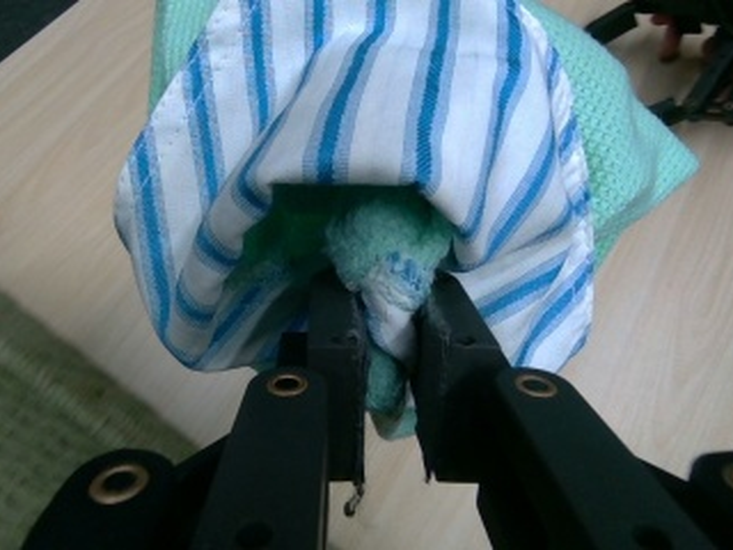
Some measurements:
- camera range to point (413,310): 0.09 m
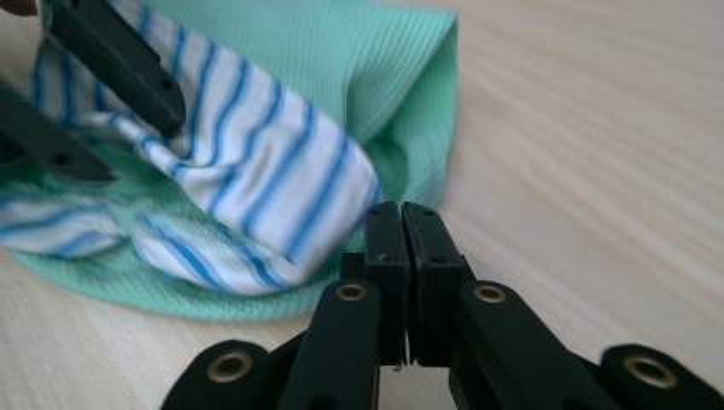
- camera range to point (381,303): 0.07 m
